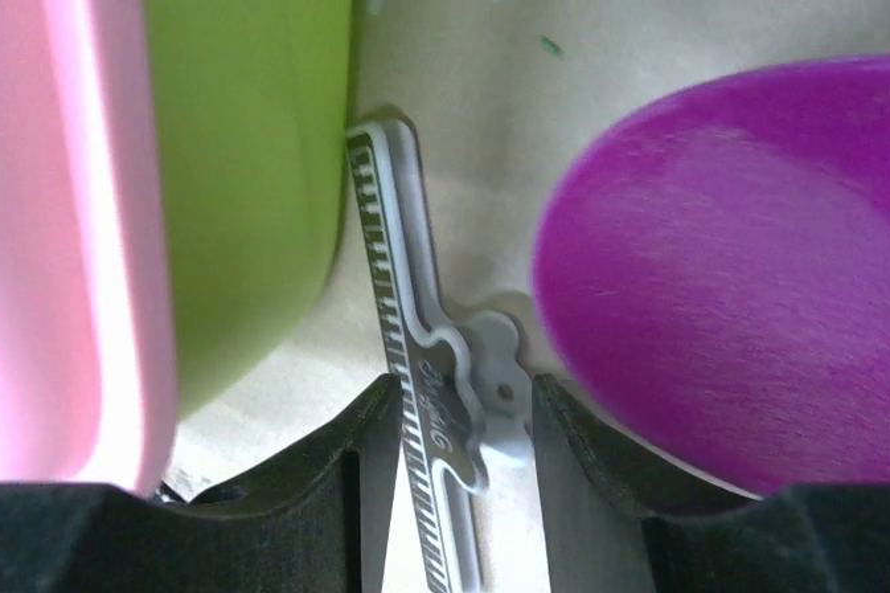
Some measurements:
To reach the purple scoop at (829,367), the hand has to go right.
